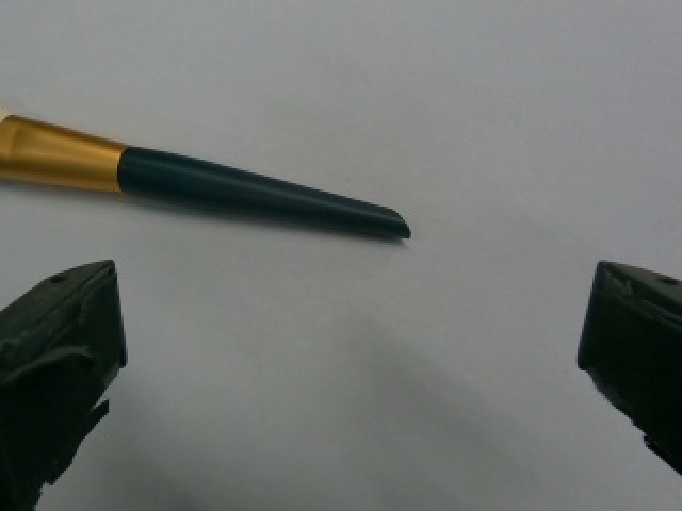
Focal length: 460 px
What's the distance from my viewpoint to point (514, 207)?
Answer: 17.1 cm
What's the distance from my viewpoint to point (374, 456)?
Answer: 14.0 cm
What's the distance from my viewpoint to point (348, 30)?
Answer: 19.6 cm
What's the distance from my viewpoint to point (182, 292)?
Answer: 15.3 cm
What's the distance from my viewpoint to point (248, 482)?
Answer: 13.5 cm
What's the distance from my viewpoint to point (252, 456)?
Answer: 13.7 cm
